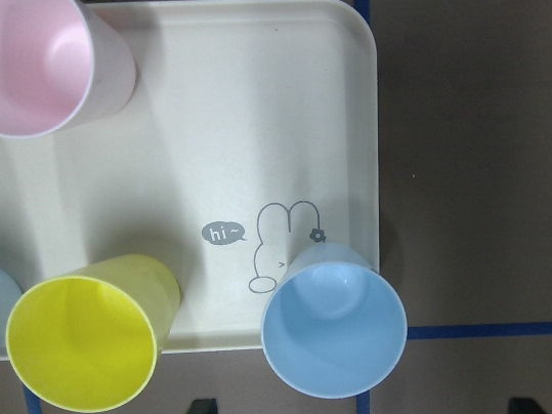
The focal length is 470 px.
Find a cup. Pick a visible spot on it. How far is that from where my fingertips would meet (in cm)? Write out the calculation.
Where the fingertips would meet: at (367, 408), depth ≈ 16.0 cm
Cup: at (87, 332), depth ≈ 28.3 cm
Ahead = object depth - fingertip depth = 28.3 - 16.0 = 12.3 cm
Right of the fingertips ≈ -15.7 cm
Down from the fingertips ≈ -0.1 cm
Distance = √(ahead² + right² + down²) = √(12.3² + (-15.7)² + (-0.1)²) = 19.9 cm
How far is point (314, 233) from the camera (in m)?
0.320
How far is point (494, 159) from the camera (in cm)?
31.4
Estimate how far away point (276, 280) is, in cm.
32.7
